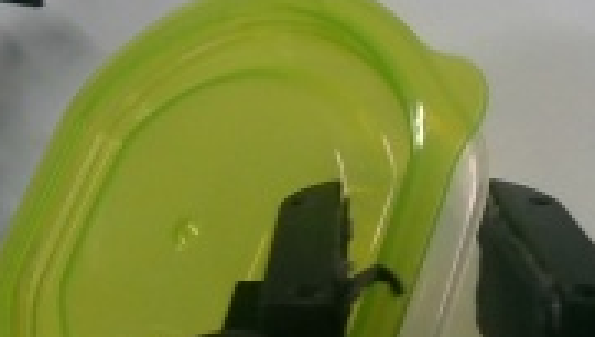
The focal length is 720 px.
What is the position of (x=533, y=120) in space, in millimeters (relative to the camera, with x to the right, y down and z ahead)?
(56, -11, 168)

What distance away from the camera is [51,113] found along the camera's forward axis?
299 millimetres

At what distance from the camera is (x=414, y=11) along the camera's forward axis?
8.08 inches

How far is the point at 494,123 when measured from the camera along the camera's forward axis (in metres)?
0.174

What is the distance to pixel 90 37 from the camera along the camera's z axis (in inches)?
12.03

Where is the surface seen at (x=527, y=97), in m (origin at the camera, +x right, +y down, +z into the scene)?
(0.056, -0.017, 0.171)

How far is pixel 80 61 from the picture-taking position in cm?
30.3

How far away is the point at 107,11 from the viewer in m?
0.306

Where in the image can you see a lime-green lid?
[183,216]

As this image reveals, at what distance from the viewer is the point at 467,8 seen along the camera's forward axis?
19.4 cm

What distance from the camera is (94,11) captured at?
1.024 ft

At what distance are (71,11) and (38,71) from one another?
0.098 ft
